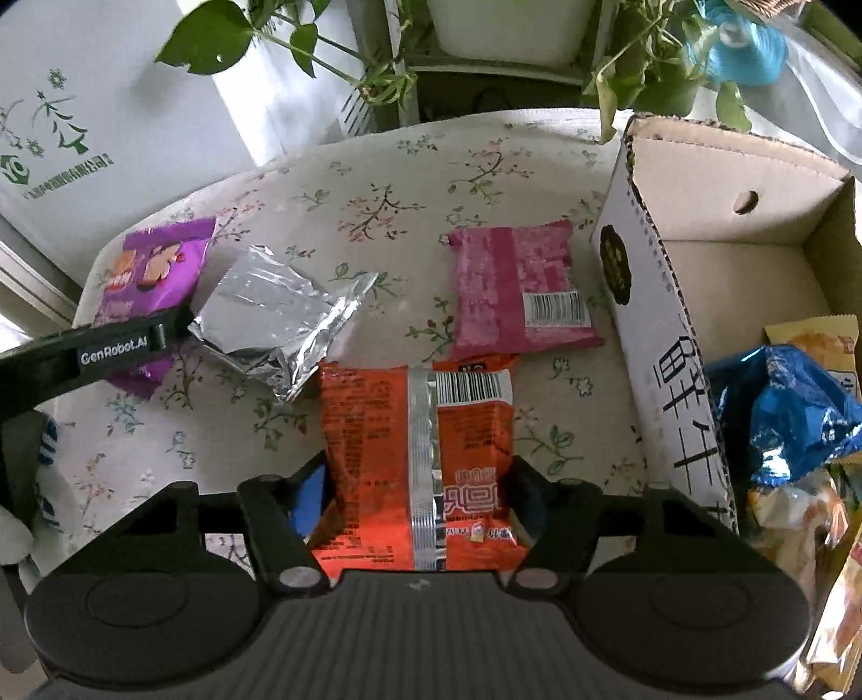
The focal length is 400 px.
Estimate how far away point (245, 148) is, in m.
0.254
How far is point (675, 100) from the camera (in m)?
0.195
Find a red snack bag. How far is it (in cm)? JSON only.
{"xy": [390, 518], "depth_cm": 11.8}
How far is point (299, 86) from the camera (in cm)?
28.9
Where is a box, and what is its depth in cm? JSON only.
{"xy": [722, 234], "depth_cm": 17.7}
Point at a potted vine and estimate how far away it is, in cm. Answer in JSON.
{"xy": [653, 71], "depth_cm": 18.8}
